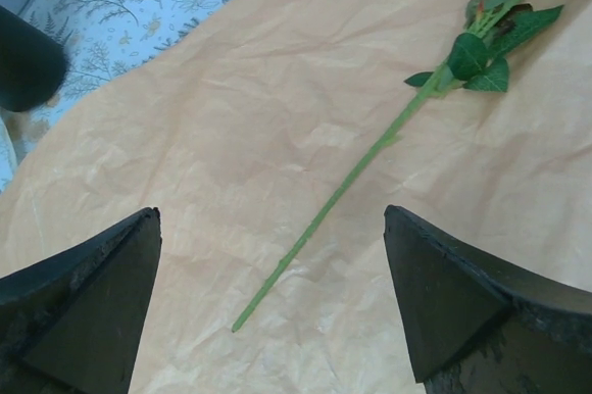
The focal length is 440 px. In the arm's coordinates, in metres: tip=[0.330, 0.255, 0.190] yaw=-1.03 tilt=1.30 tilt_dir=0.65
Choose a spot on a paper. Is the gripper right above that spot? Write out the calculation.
Paper: at (550, 168)
Where the gripper would land: (368, 286)
Gap right in the image ~ 0.120 m
Gap up in the image ~ 0.061 m
Image right, in the arm's axes = (cos(yaw), sin(yaw)) = (cos(-1.03), sin(-1.03)) = (0.515, -0.857)
Image up, in the arm's axes = (-sin(yaw), cos(yaw)) = (0.857, 0.515)
Move = gap right * image right + gap up * image up = 0.120 * (0.515, -0.857) + 0.061 * (0.857, 0.515) = (0.114, -0.071) m
Target = tip + move = (0.330, 0.255) + (0.114, -0.071) = (0.444, 0.184) m
Distance to move = sqrt(0.114**2 + (-0.071)**2) = 0.134 m
Lined up (within 0.02 m)? 0.134 >= 0.02, so no
